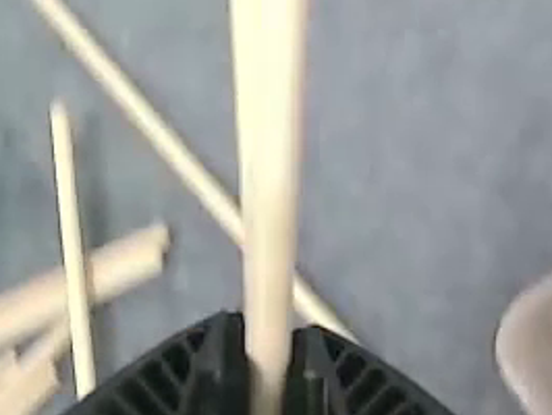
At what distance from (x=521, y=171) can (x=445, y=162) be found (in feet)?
0.086

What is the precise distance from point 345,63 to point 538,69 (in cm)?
6.8

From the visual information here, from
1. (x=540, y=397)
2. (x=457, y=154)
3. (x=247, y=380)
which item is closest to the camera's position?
(x=247, y=380)

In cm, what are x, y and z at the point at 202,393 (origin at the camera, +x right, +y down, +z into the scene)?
(-0.9, 2.3, 11.7)

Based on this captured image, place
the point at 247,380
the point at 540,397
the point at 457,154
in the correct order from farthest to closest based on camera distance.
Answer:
the point at 457,154
the point at 540,397
the point at 247,380

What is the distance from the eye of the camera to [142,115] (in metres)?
0.313

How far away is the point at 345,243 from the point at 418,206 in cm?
2.8

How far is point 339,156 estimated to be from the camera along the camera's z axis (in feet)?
1.023

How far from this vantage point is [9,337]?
0.296 metres

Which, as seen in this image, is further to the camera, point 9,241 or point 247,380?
point 9,241

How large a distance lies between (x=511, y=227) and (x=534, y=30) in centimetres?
7.3

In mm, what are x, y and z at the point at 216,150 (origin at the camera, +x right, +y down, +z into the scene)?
(-20, -19, 312)

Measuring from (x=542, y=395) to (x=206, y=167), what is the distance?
129 millimetres

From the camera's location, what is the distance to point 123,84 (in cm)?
31.6

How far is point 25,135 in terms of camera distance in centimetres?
31.3

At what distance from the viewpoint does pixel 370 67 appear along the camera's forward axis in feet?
1.051

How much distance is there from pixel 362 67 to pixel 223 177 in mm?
62

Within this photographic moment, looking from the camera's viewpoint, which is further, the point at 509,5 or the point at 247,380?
the point at 509,5

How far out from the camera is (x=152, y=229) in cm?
30.5

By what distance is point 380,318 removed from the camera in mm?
298

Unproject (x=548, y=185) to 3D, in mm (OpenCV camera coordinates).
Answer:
(92, -7, 309)

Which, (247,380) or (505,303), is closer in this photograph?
(247,380)

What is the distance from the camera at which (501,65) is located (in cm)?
32.0
